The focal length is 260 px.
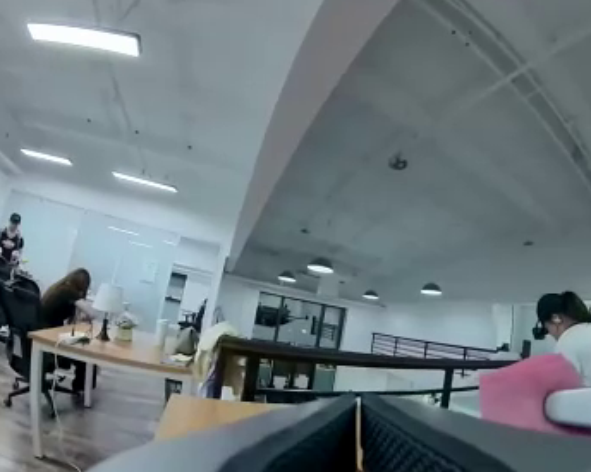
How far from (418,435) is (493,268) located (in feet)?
18.99

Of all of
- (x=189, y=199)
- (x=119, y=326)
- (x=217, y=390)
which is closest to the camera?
(x=217, y=390)

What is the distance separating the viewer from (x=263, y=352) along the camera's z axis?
114.9 cm

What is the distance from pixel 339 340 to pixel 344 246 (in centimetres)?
222.5

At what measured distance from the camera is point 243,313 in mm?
5835

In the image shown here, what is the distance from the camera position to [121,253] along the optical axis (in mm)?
4717

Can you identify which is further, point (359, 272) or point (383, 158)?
point (359, 272)

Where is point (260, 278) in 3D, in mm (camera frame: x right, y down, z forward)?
(-841, 997, 6101)

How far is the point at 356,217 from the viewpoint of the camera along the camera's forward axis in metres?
4.80

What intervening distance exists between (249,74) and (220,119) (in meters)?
0.97

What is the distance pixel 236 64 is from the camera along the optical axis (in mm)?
2659

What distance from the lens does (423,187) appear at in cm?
352.2

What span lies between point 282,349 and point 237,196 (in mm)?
4589

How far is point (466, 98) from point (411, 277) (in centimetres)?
447.5

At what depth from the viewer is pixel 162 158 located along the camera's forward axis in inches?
185.21

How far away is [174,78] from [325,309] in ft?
16.95

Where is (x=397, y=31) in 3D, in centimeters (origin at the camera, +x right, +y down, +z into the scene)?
(74.7, -171.3, 176.1)

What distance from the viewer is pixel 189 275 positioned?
5256 millimetres

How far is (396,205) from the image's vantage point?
13.477 ft

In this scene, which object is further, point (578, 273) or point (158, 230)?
point (158, 230)

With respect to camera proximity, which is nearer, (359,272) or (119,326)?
(119,326)

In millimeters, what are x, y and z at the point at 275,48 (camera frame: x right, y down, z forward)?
(-259, -1870, 2381)

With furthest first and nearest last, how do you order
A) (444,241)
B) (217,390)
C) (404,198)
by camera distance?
1. (444,241)
2. (404,198)
3. (217,390)
